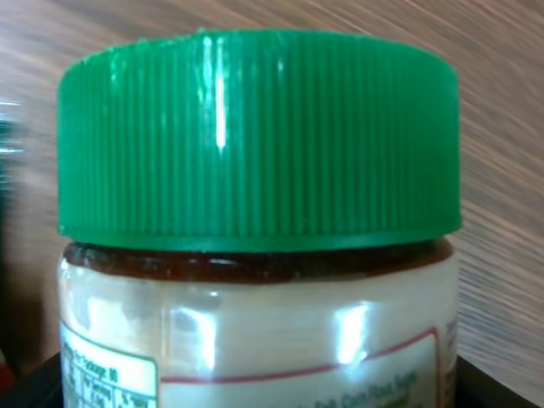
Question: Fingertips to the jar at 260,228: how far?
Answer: About 5.5 centimeters.

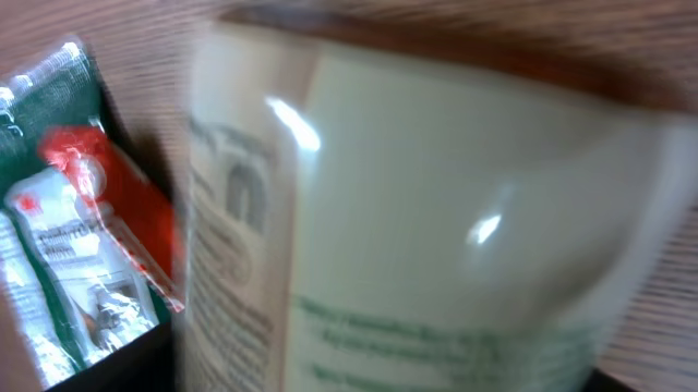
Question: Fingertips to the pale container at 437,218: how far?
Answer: About 3.8 centimeters.

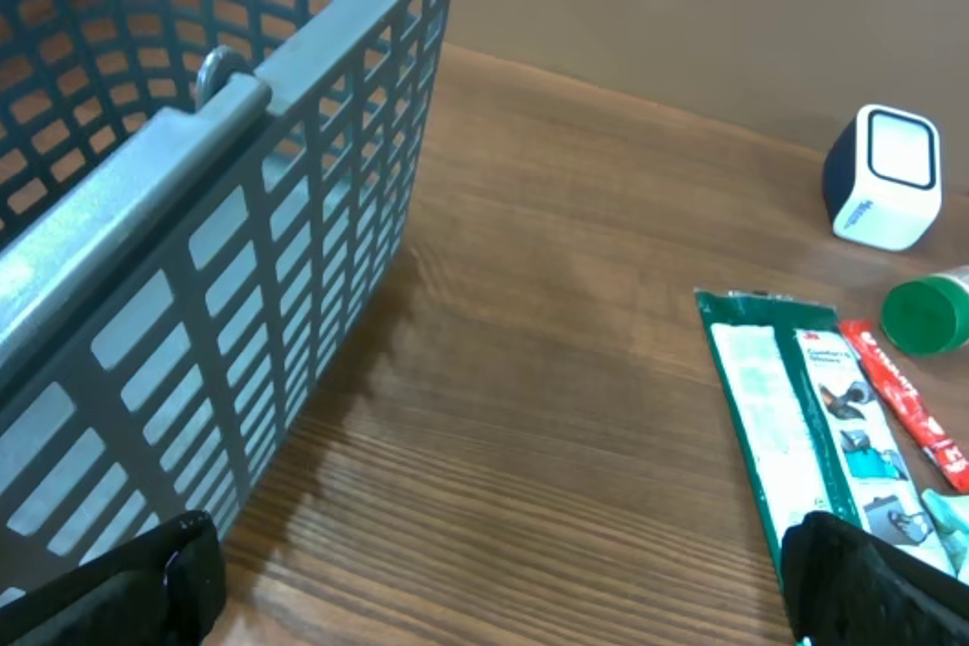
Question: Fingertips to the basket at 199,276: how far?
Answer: About 12.9 centimeters.

